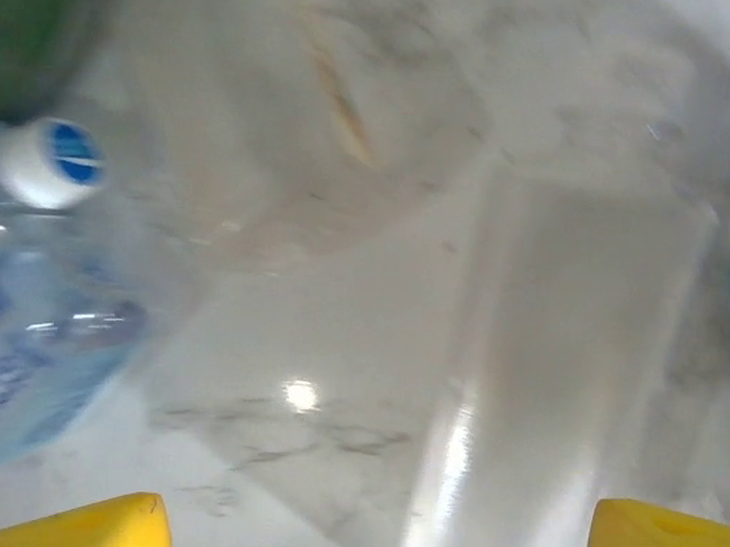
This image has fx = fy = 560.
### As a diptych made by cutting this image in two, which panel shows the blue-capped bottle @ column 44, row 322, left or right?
Left.

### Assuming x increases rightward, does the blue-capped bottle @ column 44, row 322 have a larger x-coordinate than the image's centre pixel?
No.

